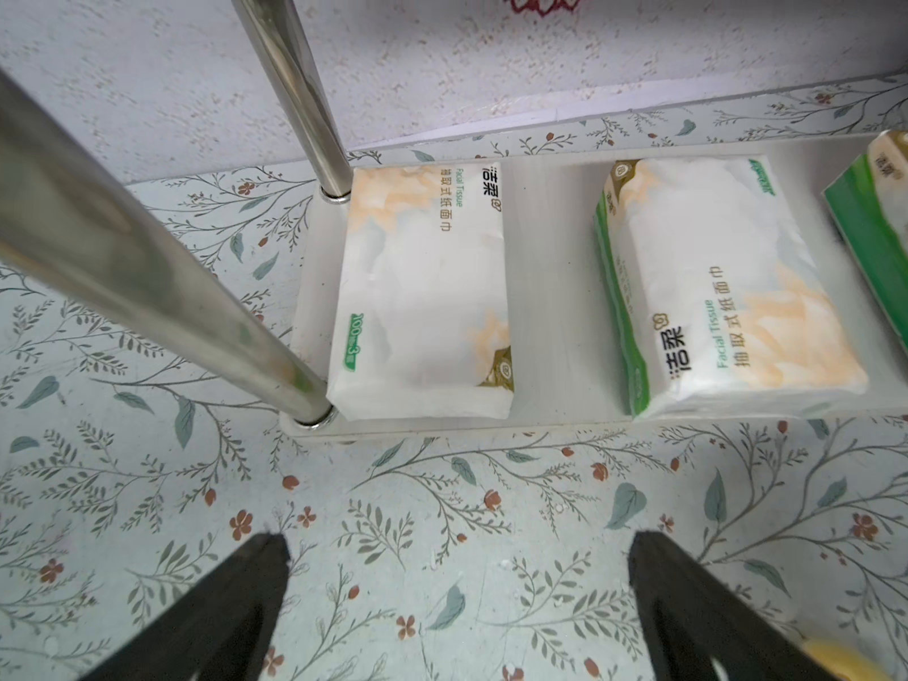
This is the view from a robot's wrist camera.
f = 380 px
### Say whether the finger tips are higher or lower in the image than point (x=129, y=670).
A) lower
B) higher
B

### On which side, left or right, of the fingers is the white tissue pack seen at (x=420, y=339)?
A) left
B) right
A

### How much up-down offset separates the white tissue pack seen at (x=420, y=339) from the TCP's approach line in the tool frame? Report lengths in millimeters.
11 millimeters up

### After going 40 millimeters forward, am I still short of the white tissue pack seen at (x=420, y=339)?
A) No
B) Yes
B

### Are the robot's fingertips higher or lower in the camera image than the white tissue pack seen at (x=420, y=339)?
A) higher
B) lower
B

